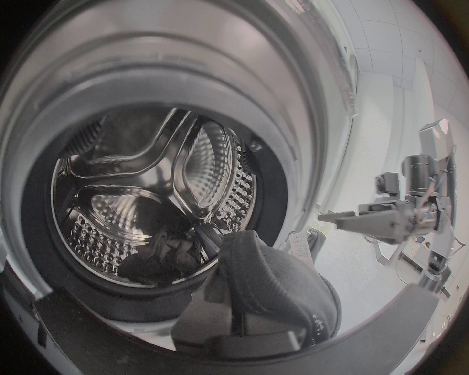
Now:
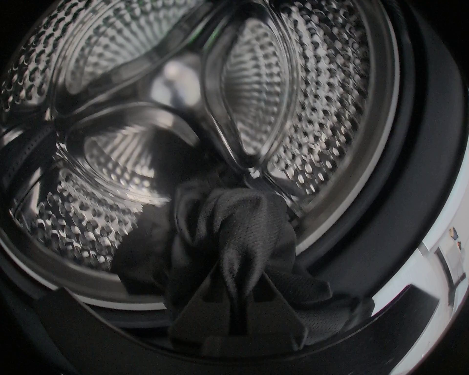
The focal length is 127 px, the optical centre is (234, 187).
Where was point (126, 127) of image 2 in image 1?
[121, 194]
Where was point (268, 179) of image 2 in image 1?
[214, 224]
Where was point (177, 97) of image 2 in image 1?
[157, 181]
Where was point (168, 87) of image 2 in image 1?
[152, 175]
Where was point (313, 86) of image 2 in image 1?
[242, 167]
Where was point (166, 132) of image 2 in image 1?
[150, 198]
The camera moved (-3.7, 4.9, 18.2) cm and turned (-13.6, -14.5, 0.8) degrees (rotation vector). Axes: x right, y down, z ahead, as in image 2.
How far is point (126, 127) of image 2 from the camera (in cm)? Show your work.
Same point in image 1: (121, 194)
Lens distortion: too large to triangulate
Depth by eye ~ 16.5 cm
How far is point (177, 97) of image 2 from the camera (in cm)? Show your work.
Same point in image 1: (157, 181)
Lens distortion: too large to triangulate
Depth by eye ~ 16.5 cm
